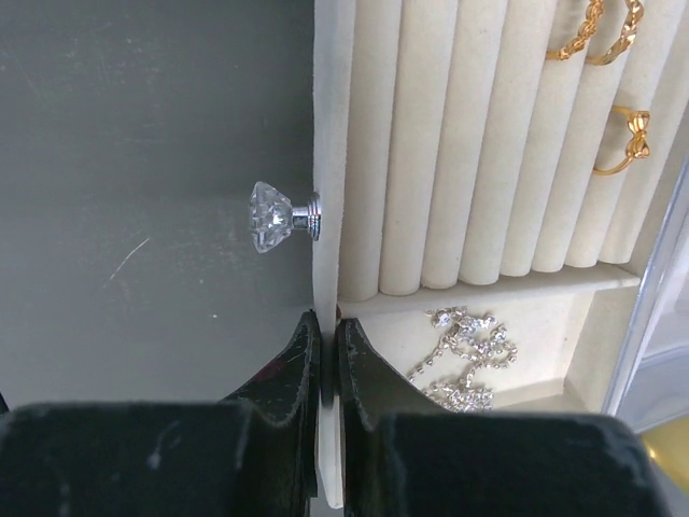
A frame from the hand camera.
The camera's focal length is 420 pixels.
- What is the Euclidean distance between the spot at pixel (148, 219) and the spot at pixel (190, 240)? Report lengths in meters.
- Approximately 0.020 m.
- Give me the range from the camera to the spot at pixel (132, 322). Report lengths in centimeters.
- Approximately 20.5 cm.
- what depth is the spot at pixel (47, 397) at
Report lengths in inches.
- Close to 8.2 in.
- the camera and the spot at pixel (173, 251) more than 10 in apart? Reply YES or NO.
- NO
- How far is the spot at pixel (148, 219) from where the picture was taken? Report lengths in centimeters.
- The camera is 18.6 cm from the spot at pixel (148, 219).
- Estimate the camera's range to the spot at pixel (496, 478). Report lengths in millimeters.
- I'd say 31 mm.
